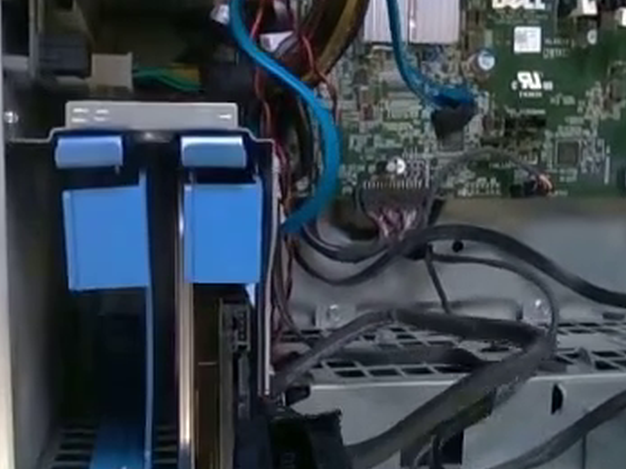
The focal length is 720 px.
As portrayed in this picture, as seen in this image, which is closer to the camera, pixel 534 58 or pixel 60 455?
pixel 60 455

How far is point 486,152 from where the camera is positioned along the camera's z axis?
0.341 m

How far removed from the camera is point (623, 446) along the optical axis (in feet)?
0.858

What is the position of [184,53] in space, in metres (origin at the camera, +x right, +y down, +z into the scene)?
(-0.056, -0.079, 0.305)

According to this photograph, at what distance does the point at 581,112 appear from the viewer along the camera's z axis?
357 millimetres

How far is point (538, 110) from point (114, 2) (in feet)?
0.662

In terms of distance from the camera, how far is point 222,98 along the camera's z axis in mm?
266

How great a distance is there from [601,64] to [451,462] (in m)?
0.205

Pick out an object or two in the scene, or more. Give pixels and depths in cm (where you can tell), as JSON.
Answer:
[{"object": "black wires", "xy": [446, 349]}, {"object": "disk", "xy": [224, 258], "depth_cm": 18.5}]

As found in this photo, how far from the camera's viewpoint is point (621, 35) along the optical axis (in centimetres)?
35.7

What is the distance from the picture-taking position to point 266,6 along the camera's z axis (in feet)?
0.902

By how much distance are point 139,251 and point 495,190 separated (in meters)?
0.215

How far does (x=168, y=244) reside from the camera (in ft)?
0.641

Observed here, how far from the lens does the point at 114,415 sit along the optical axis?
272mm

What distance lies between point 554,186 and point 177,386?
0.763 feet

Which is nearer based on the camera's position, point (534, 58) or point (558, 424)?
point (558, 424)

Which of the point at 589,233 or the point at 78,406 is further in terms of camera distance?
the point at 589,233

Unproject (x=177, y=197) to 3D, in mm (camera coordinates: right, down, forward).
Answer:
(-37, -10, 191)
